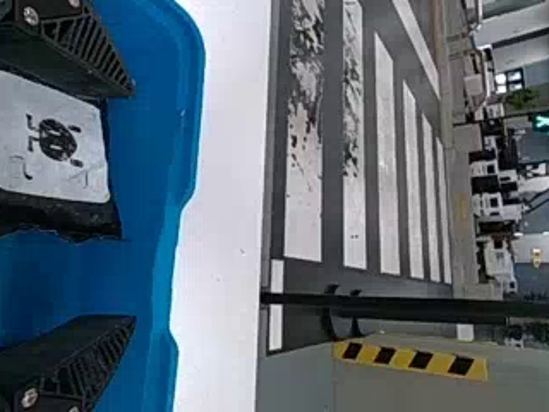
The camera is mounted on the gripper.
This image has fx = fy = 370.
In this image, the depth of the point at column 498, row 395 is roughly 67.4 inches.
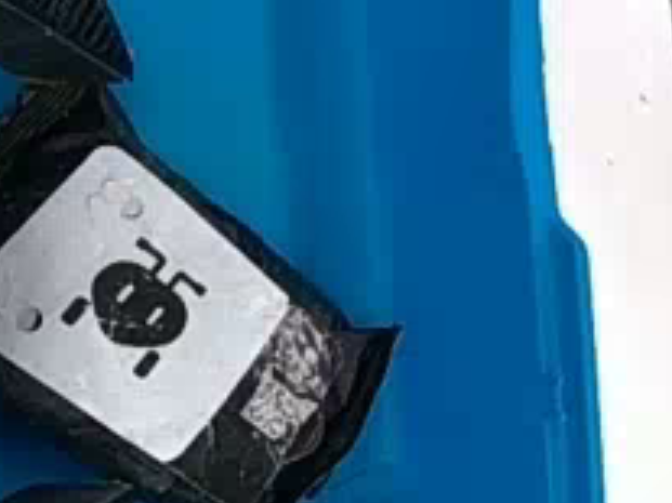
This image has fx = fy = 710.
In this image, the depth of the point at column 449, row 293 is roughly 9.0 inches.
